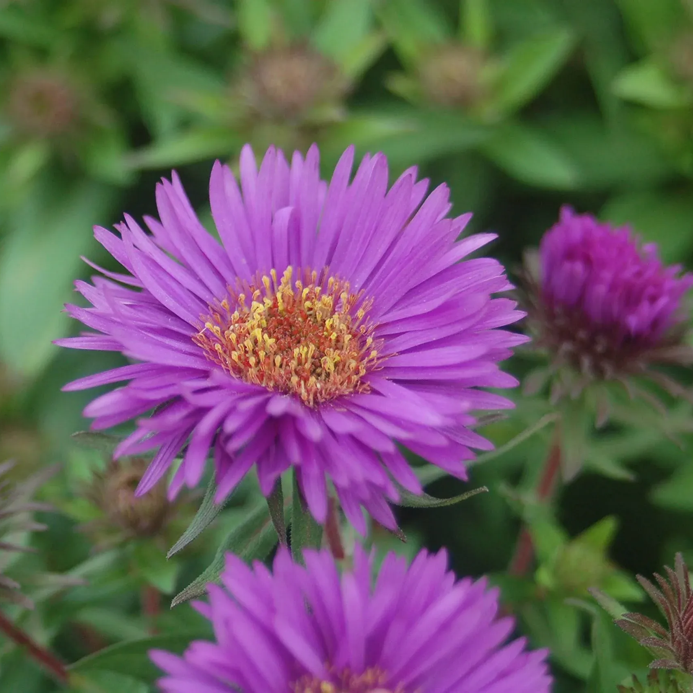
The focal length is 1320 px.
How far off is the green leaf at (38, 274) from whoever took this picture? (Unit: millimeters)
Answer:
166 mm
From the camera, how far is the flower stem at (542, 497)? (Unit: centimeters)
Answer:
12.8 cm
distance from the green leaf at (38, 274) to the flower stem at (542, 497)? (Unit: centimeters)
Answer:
7.2 cm
